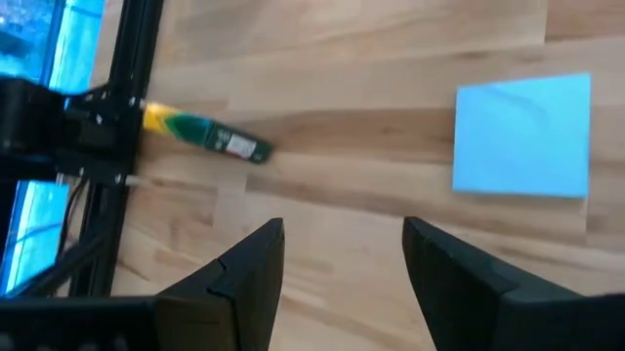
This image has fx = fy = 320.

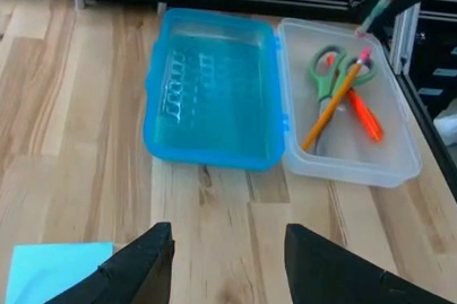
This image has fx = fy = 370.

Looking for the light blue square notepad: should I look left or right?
left

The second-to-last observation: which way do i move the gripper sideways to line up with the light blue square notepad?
right

